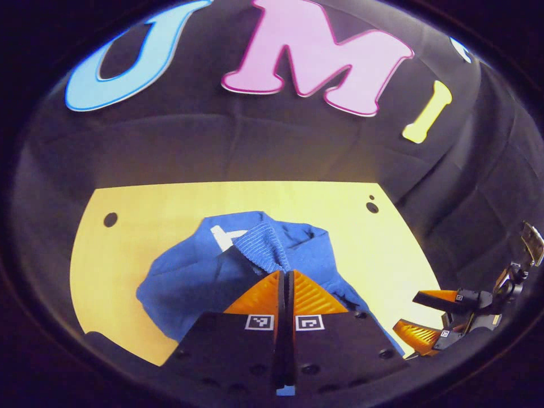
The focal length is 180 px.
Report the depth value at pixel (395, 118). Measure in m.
Somewhere near 0.327 metres.

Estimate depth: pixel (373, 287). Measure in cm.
Roughly 34.4 centimetres.

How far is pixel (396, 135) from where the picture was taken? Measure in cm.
Close to 37.3 centimetres.

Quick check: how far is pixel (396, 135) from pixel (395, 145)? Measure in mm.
It comes to 40 millimetres.

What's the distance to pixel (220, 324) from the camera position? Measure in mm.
Close to 63 millimetres.

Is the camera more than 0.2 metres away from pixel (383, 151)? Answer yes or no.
Yes.

